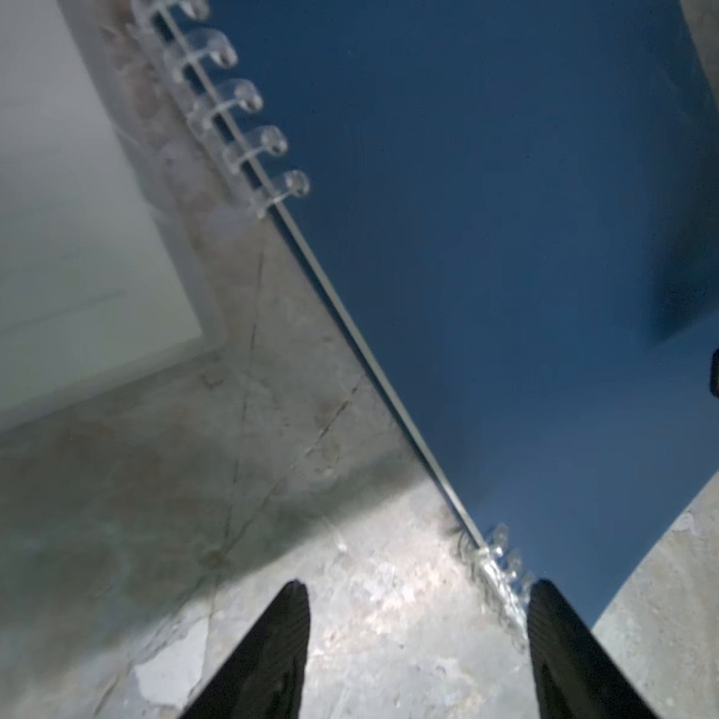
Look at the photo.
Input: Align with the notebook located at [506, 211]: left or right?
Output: To bring the tool in line with the notebook located at [506, 211], nudge it right.
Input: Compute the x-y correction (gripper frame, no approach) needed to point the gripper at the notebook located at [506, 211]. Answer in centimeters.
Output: To center the notebook located at [506, 211] on the tool axis, the gripper moves 2.7 cm right and 7.2 cm up.
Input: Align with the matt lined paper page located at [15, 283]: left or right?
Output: To bring the tool in line with the matt lined paper page located at [15, 283], nudge it left.
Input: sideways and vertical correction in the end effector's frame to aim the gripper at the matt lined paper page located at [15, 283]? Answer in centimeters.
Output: The sideways and vertical offset from the gripper's axis to the matt lined paper page located at [15, 283] is 8.5 cm left and 6.4 cm up.
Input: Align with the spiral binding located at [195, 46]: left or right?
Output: To bring the tool in line with the spiral binding located at [195, 46], nudge it left.
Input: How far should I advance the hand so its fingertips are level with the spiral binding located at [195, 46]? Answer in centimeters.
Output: The axial distance from the jaws to the spiral binding located at [195, 46] is 5.2 cm.
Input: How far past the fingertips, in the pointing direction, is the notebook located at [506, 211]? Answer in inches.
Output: The forward offset of the notebook located at [506, 211] from the gripper's fingertips along the gripper's pointing direction is 2.7 in.
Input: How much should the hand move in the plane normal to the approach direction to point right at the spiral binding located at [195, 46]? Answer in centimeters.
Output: In the gripper frame, pointing the fingers straight at the spiral binding located at [195, 46] calls for a shift of 5.1 cm left and 10.8 cm up.
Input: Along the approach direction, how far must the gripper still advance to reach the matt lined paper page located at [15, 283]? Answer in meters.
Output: Moving straight along its axis, the tool tip reaches the level of the matt lined paper page located at [15, 283] after 0.021 m.
